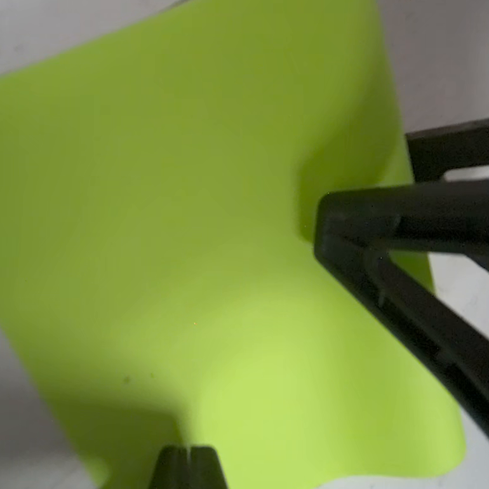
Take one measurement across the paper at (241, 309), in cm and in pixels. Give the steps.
Actual span ≈ 12.0 cm
Edges: (120, 30), (318, 484)
Span in pixels = √((318 − 120)² + (484 − 30)²) = 495 px
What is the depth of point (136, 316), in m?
0.089
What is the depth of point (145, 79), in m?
0.080
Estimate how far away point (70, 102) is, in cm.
7.5
